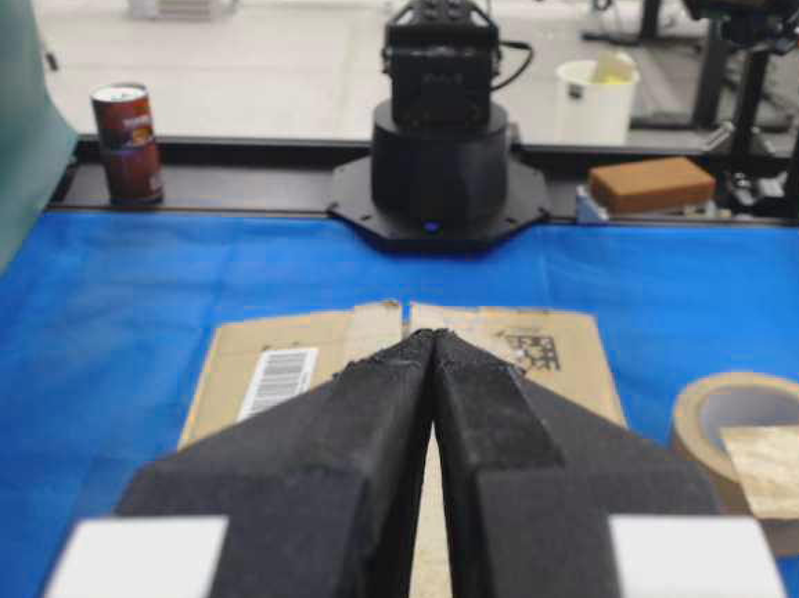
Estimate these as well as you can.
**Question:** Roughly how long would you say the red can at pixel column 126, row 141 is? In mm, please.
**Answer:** 117 mm

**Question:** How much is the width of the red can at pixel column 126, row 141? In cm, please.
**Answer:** 5.2 cm

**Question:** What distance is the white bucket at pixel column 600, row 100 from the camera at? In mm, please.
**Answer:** 2796 mm

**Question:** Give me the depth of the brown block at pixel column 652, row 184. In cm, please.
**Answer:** 83.2 cm

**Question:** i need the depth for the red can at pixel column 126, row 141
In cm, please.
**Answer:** 84.5 cm

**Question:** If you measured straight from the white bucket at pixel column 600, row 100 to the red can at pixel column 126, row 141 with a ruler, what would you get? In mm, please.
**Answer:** 2188 mm

